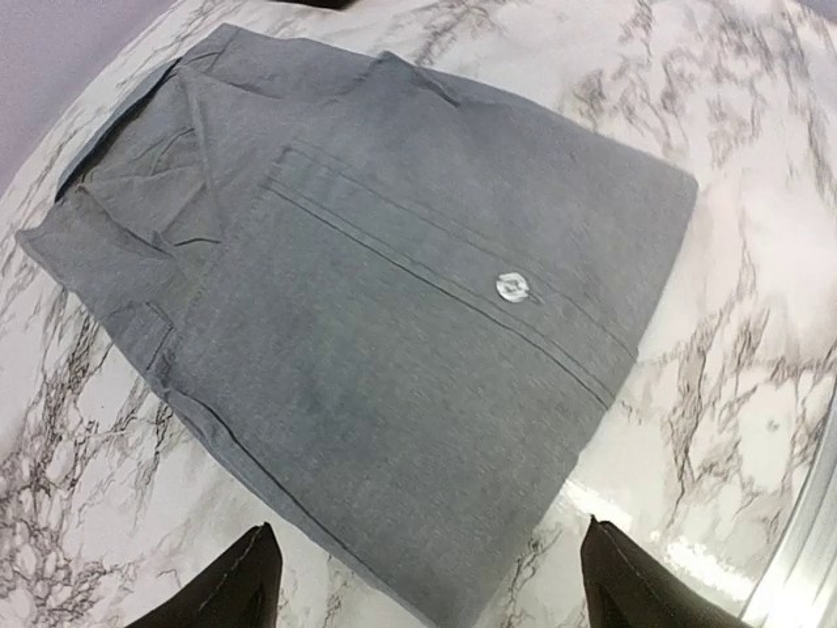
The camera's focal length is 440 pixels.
How much more forward travel do the fingers need to be level with the button at x=513, y=287?
A. 1.5 cm
B. 11.7 cm
C. 5.9 cm
D. 3.0 cm
Answer:
B. 11.7 cm
how far left or right do the fingers have to go to be in line with the button at x=513, y=287
A. 3.7 cm to the left
B. 3.7 cm to the right
Answer:
B. 3.7 cm to the right
How much higher or lower than the tool line is the button at x=513, y=287, as seen by the wrist camera?
A. 2.2 cm down
B. 2.2 cm up
Answer:
B. 2.2 cm up
